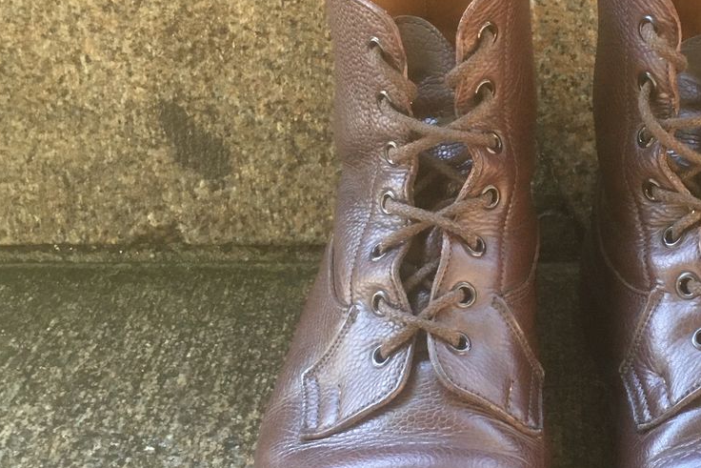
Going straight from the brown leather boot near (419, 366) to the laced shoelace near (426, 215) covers 6.1 centimetres.
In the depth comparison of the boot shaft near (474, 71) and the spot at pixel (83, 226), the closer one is the boot shaft near (474, 71).
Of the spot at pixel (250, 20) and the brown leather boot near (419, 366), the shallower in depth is the brown leather boot near (419, 366).
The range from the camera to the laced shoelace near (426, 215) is 54.5 centimetres.
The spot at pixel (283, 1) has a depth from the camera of 69.8 centimetres.
